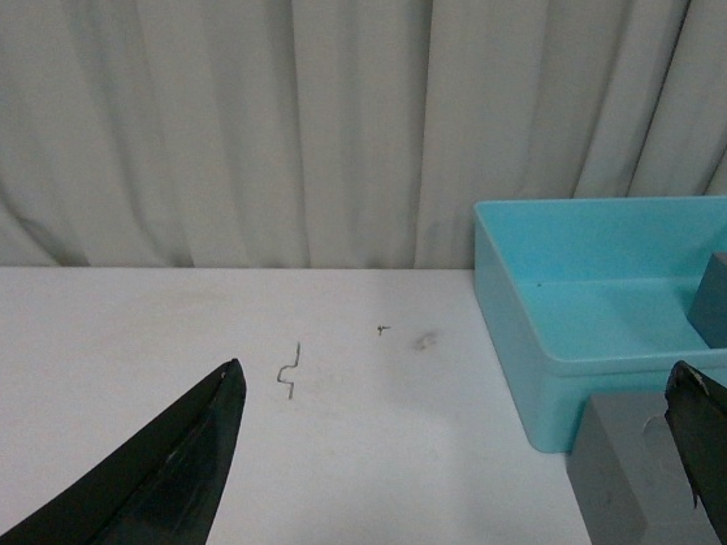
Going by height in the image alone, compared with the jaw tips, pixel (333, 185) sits higher.
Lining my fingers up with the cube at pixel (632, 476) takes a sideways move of 121 millimetres to the right.
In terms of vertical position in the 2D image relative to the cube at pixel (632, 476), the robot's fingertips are further up.
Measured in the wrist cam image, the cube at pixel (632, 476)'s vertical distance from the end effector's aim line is 178 millimetres down.
